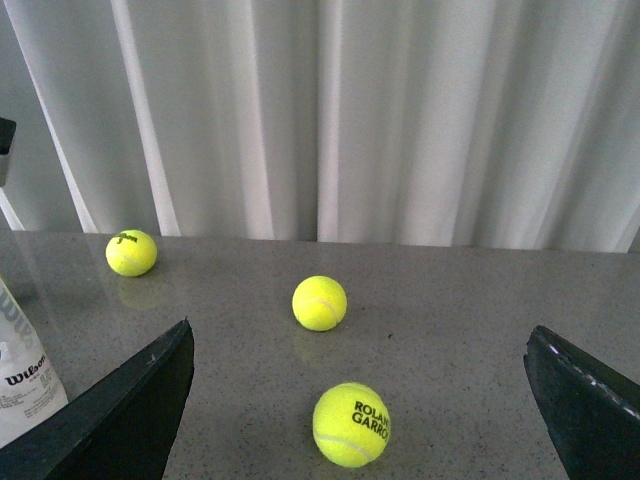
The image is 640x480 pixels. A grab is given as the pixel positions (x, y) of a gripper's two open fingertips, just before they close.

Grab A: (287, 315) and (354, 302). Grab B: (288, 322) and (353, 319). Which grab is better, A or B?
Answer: A

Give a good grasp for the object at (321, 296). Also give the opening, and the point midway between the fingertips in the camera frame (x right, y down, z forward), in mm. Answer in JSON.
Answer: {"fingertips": [[288, 306], [350, 304]], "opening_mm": 77, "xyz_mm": [-1, 76, 496]}

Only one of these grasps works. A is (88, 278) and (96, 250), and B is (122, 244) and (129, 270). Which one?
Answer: B

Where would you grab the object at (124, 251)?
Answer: [[100, 261], [163, 246]]

